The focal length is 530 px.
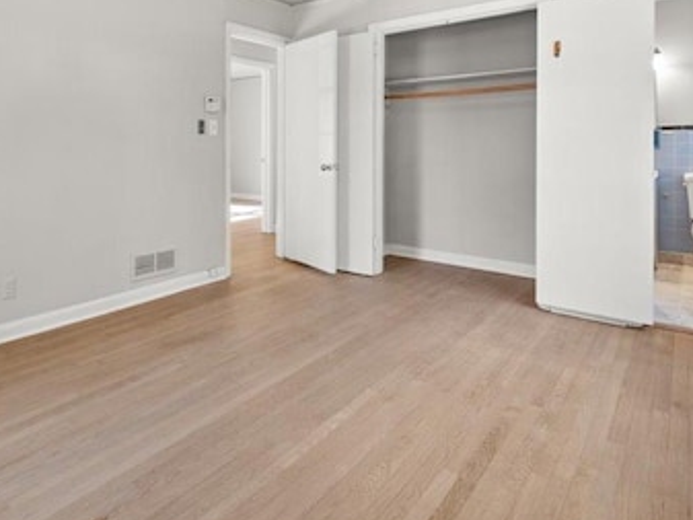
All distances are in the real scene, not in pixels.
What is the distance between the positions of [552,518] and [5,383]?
240cm

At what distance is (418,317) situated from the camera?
12.3 feet

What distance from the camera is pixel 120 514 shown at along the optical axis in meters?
1.69

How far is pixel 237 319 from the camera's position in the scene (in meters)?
3.58

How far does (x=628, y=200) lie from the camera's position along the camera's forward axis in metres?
3.60

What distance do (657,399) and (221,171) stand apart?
328cm

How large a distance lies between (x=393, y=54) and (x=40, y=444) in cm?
476

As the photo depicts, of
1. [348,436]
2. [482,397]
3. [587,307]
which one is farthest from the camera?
[587,307]

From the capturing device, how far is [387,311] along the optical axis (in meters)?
3.85

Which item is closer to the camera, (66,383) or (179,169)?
(66,383)

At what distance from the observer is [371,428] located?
2306 mm

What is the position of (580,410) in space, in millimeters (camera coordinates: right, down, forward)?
(987, 628, 2592)

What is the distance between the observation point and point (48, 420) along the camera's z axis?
7.24 feet

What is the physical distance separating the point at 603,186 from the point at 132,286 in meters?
3.29

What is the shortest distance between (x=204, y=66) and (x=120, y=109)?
0.92 meters

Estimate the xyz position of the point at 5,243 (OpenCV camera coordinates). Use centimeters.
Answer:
(-206, -10, 293)

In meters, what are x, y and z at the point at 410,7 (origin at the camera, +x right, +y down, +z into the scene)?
(0.51, -2.14, 4.37)

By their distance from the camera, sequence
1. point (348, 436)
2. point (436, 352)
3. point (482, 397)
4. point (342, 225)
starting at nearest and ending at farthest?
point (348, 436) → point (482, 397) → point (436, 352) → point (342, 225)

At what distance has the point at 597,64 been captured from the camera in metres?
3.54

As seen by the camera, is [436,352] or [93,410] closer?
[93,410]

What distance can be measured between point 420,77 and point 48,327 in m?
4.05

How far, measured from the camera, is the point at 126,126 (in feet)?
11.7
